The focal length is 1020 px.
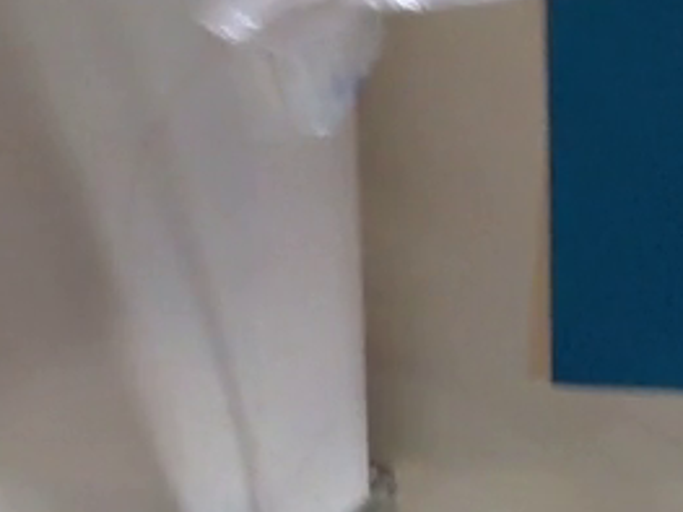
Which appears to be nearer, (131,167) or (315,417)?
(131,167)

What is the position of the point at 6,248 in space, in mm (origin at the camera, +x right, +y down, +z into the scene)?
(-136, -3, 401)

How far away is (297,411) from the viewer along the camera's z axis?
2.190ft

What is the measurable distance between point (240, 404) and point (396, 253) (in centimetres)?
26.8

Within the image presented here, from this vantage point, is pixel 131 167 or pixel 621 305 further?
pixel 621 305

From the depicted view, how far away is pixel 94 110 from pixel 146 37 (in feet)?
0.197

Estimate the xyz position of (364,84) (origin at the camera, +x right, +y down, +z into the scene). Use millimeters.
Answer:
(17, -135, 821)

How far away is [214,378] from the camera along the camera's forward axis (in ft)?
1.855

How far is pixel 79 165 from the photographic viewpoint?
447 millimetres

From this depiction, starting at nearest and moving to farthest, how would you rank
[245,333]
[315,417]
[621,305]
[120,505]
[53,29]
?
[53,29], [120,505], [245,333], [315,417], [621,305]

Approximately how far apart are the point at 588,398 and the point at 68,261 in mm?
471

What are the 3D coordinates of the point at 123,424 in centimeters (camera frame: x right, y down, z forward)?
(-10.5, 8.1, 48.1)

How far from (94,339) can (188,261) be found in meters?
0.092

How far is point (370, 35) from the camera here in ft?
2.322

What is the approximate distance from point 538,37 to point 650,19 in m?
0.076

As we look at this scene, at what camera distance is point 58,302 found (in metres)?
0.433

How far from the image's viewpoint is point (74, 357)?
17.44 inches

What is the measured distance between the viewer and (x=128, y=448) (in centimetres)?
48.4

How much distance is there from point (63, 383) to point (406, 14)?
47.1cm

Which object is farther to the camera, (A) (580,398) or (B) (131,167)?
(A) (580,398)

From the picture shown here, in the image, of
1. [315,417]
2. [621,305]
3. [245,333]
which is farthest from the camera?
[621,305]

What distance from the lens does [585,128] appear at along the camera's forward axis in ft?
2.521

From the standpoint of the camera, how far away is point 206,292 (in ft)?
1.823
